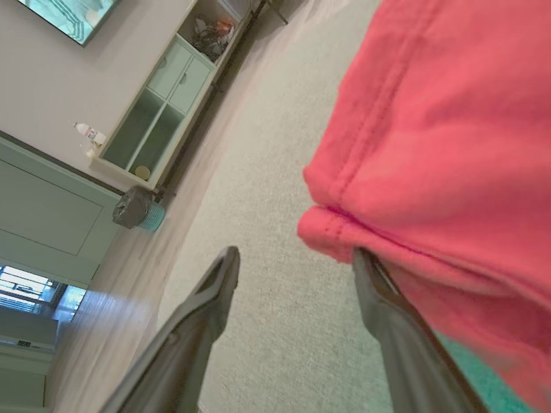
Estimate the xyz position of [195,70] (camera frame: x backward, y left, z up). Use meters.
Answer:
(-1.934, 0.541, 0.926)

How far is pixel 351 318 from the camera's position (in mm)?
146

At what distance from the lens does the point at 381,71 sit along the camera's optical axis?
0.110 meters

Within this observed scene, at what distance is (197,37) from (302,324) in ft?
7.827

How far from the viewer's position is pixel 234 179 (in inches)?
13.83

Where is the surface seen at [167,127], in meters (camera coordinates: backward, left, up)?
(-2.017, 0.753, 0.554)

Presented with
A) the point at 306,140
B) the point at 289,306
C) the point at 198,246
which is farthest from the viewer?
the point at 198,246

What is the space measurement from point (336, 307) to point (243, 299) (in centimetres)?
9.8

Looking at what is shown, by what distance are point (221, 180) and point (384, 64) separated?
0.303m

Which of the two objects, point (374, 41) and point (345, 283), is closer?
point (374, 41)

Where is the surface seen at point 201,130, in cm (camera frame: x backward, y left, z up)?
(-211.4, 54.2, 56.1)

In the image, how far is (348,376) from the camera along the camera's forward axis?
13.8cm

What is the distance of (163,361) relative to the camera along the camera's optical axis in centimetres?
6.7

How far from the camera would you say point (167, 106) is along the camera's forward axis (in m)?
1.985

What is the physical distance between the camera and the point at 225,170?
395 mm

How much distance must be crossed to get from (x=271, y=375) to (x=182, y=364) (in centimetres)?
13.7

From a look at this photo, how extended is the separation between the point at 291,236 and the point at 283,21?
200.7cm

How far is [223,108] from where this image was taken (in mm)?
1953

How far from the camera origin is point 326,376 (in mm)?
148

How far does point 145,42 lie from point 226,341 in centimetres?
236.4

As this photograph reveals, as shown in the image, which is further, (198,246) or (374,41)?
(198,246)

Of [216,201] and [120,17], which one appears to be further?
[120,17]

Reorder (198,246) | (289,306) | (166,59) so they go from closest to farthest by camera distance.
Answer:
(289,306) < (198,246) < (166,59)
